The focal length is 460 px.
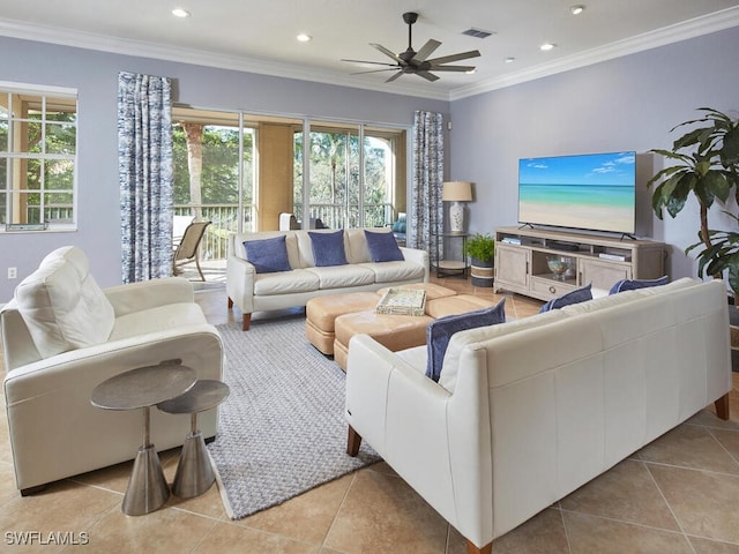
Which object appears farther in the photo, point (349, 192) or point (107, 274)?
point (349, 192)

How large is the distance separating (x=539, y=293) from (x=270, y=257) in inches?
117

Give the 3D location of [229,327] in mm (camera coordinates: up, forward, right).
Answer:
(-470, 4324, -1313)

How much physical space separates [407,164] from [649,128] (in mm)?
3360

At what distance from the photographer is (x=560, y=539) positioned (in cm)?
168

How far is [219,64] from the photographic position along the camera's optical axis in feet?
17.8

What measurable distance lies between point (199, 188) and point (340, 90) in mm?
2315

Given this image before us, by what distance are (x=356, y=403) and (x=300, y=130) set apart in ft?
16.2

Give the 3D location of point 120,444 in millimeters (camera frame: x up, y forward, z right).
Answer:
(-739, 2033, -1095)

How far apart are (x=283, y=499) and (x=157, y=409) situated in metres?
0.68

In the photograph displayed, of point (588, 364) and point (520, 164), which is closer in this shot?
point (588, 364)

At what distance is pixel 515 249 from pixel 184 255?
4057 millimetres

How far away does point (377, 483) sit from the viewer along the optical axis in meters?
2.02

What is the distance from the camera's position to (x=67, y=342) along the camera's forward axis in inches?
78.4

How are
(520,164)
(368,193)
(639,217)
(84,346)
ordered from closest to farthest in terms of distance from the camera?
(84,346) < (639,217) < (520,164) < (368,193)

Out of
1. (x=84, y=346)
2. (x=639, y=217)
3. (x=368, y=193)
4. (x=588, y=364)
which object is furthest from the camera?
(x=368, y=193)

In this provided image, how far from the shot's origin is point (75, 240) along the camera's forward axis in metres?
4.93

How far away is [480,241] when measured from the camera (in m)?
6.20

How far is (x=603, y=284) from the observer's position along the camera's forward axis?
4.51 metres

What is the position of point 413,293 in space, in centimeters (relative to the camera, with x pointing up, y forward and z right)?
(-13, 367, 35)

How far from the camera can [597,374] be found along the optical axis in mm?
1717

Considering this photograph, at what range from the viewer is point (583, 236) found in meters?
4.93
